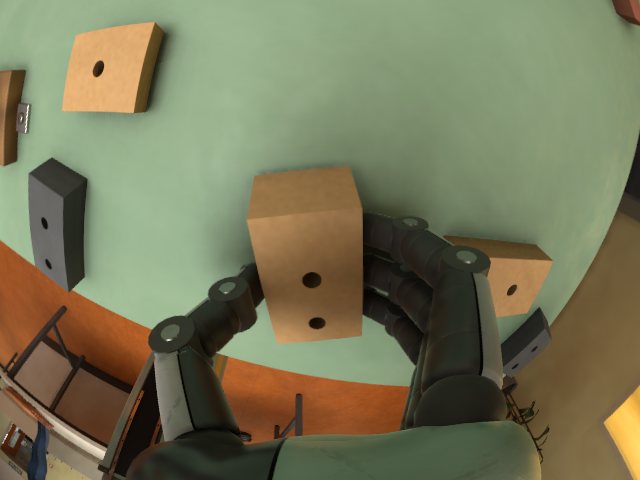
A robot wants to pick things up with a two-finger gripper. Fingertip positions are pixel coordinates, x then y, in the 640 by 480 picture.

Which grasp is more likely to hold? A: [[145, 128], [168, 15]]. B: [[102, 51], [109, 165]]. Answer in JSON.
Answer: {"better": "A", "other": "finger_hits_object"}

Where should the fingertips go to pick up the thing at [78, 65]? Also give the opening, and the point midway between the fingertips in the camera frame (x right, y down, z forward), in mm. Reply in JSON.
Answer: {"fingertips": [[106, 129], [130, 15]], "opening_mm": 71, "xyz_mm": [-115, -95, 88]}

